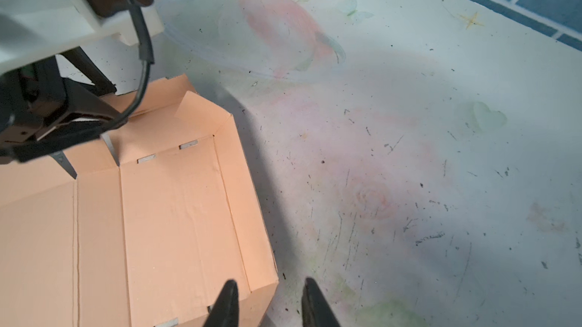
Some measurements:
Prompt: How much left-right adjustment before the fingers are lined up with the box at (99, 260)?
A: left by 0.152m B: right by 0.152m
Response: A

Prompt: In the direction the gripper is pointing, how far off is the box at (99, 260)?
A: 0.099m B: 0.173m C: 0.303m
Response: A

